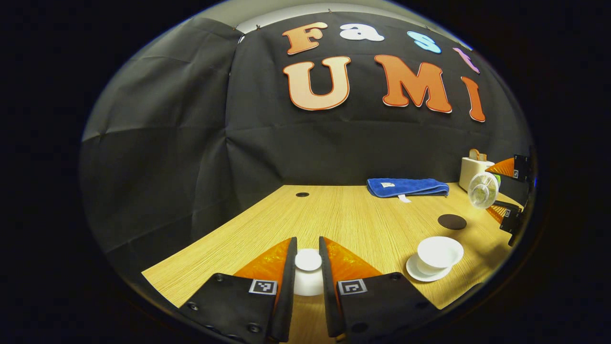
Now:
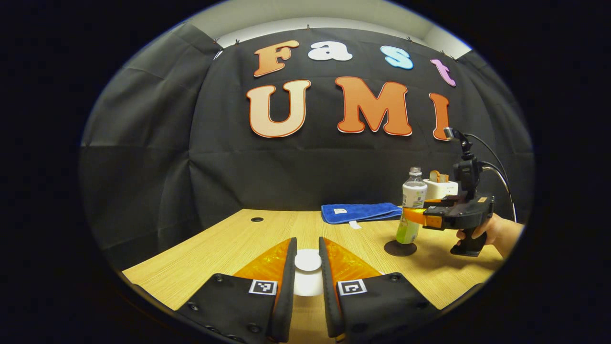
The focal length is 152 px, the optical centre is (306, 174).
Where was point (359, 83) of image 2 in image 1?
[397, 61]
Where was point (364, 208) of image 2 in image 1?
[411, 182]
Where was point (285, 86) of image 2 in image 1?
[324, 61]
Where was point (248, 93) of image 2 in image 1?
[285, 70]
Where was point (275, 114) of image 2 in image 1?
[317, 87]
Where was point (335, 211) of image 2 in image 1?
[382, 185]
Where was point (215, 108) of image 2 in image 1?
[250, 84]
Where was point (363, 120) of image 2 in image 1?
[407, 95]
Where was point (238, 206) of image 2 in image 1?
[280, 182]
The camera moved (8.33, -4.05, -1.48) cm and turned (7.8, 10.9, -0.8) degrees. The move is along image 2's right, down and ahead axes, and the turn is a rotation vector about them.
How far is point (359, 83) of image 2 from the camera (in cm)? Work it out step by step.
Same point in image 1: (397, 61)
Lens distortion: too large to triangulate
Estimated depth ≈ 56.6 cm
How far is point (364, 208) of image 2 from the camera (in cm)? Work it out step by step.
Same point in image 1: (411, 182)
Lens distortion: too large to triangulate
Estimated depth ≈ 62.4 cm
